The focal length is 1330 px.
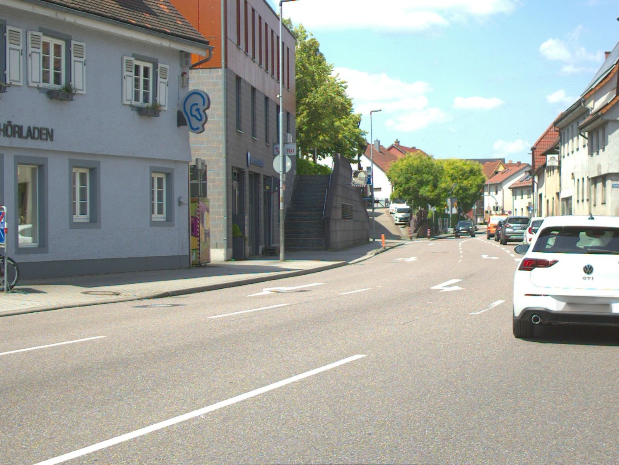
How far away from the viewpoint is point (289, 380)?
1191 centimetres

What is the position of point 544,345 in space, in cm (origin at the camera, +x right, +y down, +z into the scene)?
(266, 127, 1493)

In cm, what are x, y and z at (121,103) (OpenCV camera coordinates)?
(-435, -297, 3075)

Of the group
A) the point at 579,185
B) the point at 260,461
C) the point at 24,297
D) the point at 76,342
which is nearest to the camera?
the point at 260,461

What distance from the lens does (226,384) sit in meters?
11.6

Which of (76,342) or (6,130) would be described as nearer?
(76,342)

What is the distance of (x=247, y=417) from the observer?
9880 millimetres

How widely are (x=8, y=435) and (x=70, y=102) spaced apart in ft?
67.2

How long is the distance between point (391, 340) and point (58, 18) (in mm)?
15571

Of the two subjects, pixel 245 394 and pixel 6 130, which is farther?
pixel 6 130

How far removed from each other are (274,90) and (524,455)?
4122 centimetres

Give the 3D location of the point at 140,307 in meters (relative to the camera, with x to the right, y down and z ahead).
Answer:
(-2.82, 1.24, 22.20)

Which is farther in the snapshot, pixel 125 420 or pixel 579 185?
pixel 579 185

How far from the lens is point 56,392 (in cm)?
1103

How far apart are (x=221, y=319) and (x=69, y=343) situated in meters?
3.57

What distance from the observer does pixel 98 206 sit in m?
30.5

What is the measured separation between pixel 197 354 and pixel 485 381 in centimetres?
335

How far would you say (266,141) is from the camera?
46995 millimetres

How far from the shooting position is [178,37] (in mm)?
32024

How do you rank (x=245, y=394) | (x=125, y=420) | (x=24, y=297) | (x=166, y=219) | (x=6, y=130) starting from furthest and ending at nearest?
1. (x=166, y=219)
2. (x=6, y=130)
3. (x=24, y=297)
4. (x=245, y=394)
5. (x=125, y=420)

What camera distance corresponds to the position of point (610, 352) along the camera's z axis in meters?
14.5

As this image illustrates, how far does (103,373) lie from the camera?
12.3m

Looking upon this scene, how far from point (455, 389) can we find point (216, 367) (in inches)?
102
